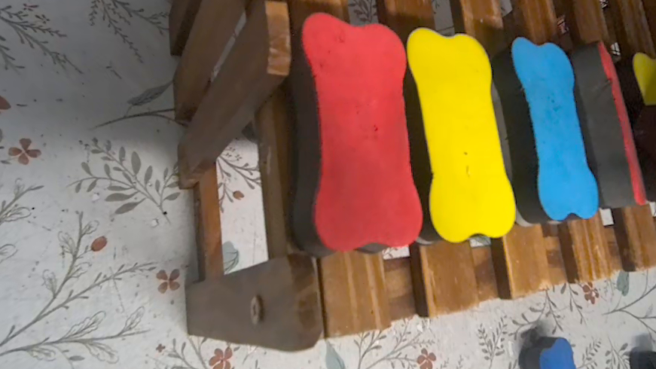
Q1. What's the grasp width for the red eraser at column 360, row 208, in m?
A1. 0.035 meters

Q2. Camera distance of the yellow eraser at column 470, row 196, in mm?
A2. 171 millimeters

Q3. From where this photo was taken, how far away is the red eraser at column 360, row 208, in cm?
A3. 14.8 centimeters

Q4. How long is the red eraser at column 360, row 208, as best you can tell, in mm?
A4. 66 millimeters

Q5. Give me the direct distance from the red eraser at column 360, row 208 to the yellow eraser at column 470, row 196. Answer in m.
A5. 0.043 meters

